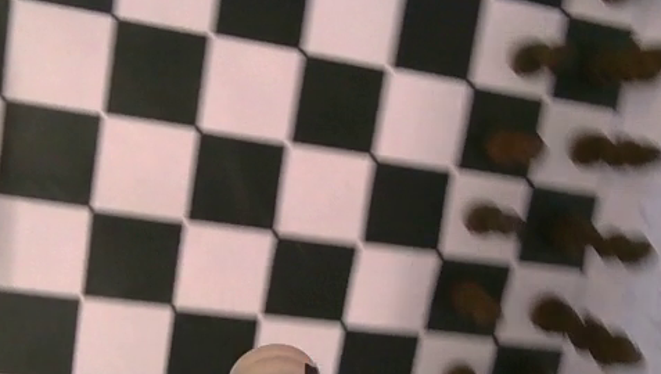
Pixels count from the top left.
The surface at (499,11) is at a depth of 0.260 m.
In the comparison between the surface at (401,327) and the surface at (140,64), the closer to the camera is the surface at (140,64).
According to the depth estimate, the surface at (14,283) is 0.222 m from the camera.
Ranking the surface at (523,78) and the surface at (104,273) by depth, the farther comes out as the surface at (523,78).
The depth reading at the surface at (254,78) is 0.236 m.
